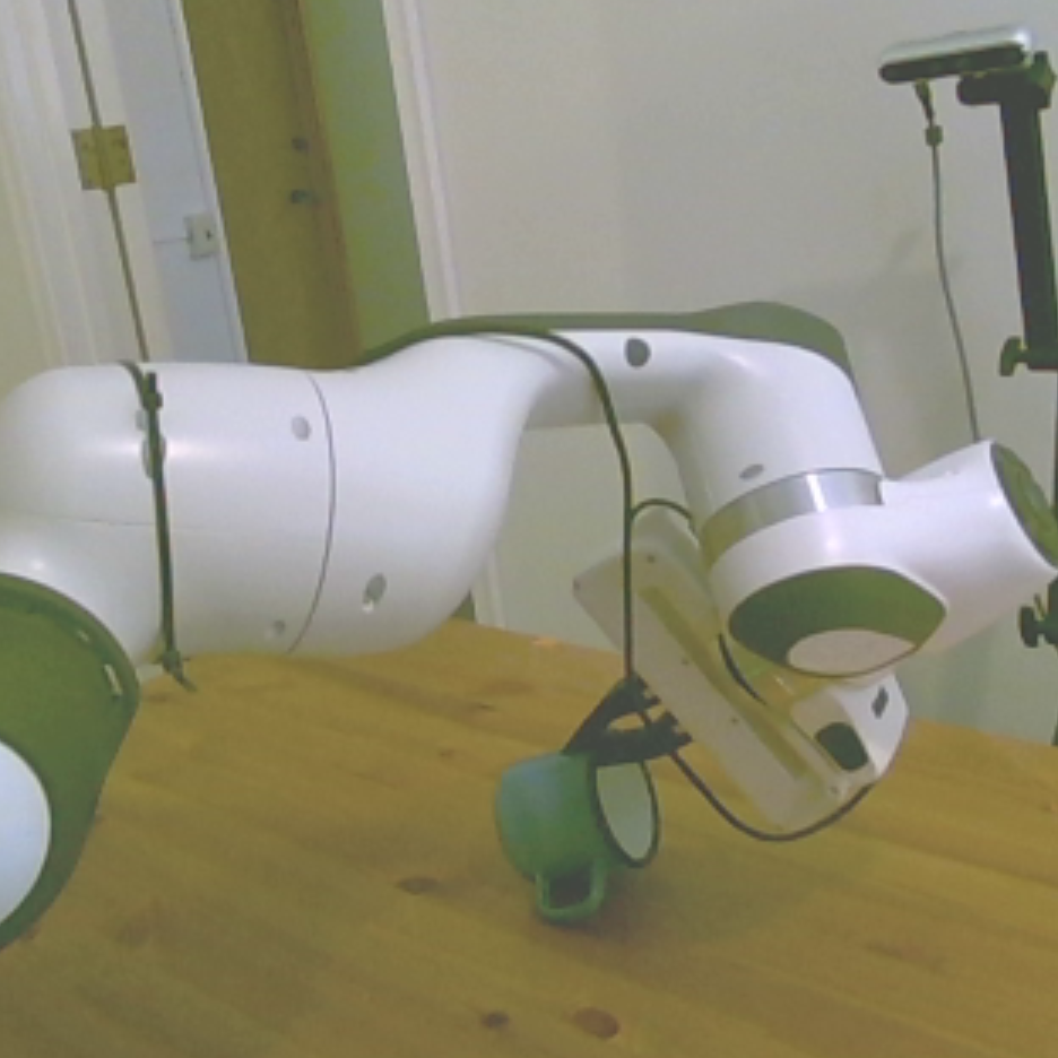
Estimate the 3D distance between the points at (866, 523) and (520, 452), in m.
0.173
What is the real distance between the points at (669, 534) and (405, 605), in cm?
30.6
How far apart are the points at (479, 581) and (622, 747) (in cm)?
37.4
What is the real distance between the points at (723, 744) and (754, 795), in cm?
3.6
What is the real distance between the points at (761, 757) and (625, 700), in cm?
9.0
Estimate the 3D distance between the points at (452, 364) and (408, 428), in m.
0.055
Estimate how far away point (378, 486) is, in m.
0.451
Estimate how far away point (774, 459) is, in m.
0.603
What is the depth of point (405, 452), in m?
0.463
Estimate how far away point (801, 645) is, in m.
0.592
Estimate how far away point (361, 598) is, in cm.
45.3
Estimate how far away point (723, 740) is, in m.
0.771
